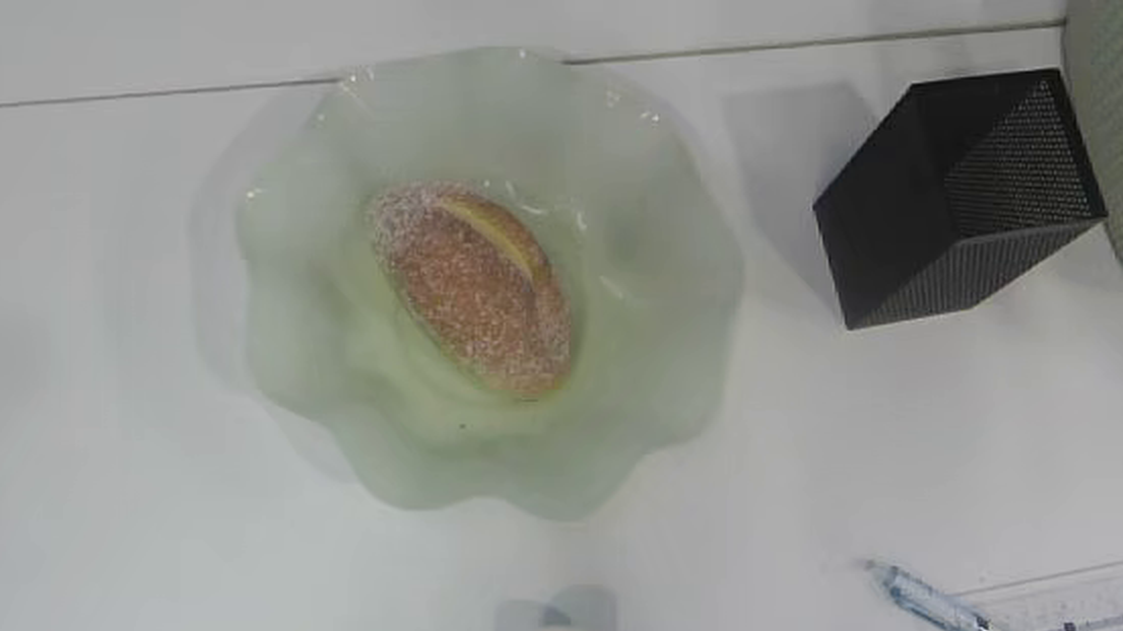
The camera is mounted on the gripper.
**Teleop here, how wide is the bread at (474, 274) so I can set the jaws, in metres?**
0.061

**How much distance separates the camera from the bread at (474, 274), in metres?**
0.417

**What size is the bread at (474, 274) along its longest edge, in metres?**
0.113

